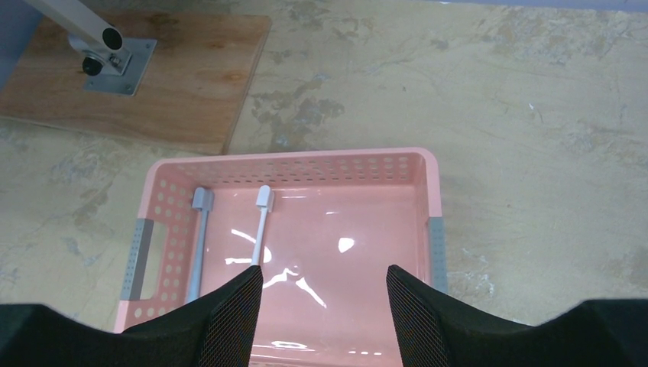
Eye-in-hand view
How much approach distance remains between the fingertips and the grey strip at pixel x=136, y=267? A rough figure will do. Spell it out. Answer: Ten centimetres.
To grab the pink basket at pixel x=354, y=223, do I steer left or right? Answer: Right.
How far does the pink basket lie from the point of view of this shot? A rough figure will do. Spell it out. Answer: Thirty-seven centimetres.
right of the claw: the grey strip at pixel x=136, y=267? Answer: Nope.
